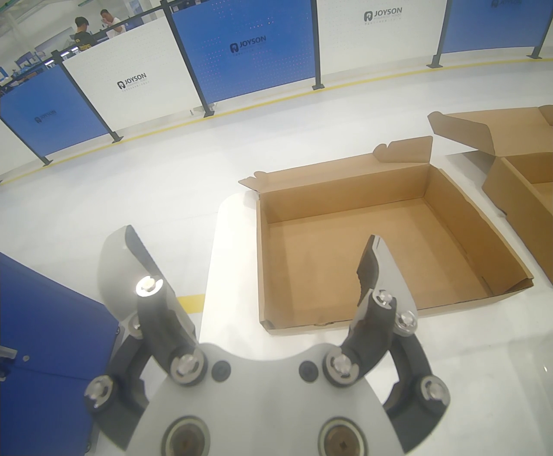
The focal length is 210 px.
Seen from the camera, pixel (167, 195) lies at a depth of 1.84 m.
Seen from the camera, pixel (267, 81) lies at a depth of 2.60 m.
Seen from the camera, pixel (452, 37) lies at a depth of 2.10 m.
